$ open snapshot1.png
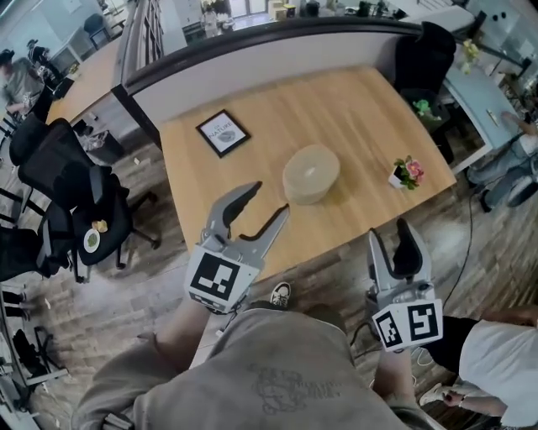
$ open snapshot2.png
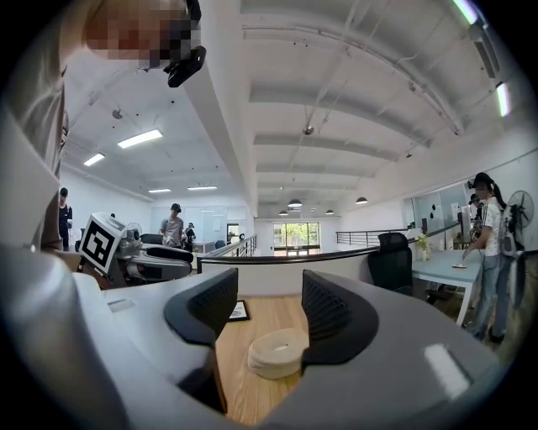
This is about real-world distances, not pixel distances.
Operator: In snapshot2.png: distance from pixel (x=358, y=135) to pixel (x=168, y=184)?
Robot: 7.65 m
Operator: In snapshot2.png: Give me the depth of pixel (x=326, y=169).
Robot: 4.64 m
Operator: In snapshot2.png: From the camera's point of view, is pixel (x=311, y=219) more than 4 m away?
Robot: yep
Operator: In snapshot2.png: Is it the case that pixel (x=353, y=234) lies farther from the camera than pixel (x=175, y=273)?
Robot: yep
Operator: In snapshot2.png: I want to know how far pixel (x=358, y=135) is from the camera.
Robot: 2.82 m
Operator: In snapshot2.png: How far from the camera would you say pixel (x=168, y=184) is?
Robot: 5.06 m
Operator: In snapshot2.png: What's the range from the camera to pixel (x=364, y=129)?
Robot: 2.55 m
